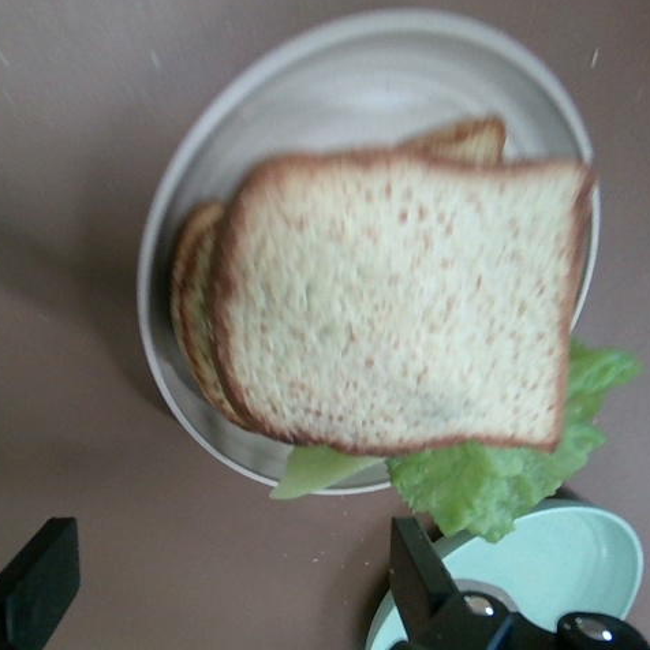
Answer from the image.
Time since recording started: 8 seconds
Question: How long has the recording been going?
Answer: 8 seconds

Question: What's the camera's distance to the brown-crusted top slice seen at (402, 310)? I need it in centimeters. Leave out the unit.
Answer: 14.7

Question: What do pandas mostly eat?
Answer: Bamboo

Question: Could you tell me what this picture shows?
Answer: A sandwich with leafy greens poking out sits on a round plate, with a pale green dish and black gripper parts near the bottom edge.

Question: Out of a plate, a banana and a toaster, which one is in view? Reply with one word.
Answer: Plate

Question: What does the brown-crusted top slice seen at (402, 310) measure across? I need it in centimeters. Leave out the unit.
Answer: 10.5

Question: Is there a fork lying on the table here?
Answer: No, there is no fork in view.

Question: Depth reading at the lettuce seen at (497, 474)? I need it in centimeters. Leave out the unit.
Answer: 18.4

